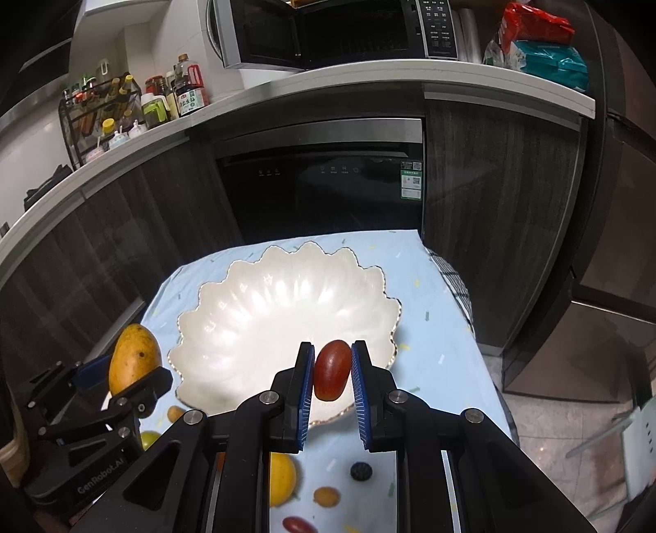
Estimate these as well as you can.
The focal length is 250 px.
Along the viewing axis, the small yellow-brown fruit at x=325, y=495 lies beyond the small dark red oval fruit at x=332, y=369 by 6.0 centimetres.
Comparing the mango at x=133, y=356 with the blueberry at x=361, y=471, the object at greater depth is the blueberry.
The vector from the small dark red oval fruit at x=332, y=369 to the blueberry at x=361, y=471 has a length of 16.2 centimetres.
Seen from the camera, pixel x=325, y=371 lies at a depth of 10.8 centimetres.
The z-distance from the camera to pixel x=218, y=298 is 34.9 centimetres.
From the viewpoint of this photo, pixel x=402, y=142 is 41.9 centimetres away.
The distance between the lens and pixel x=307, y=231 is 69.0 centimetres.
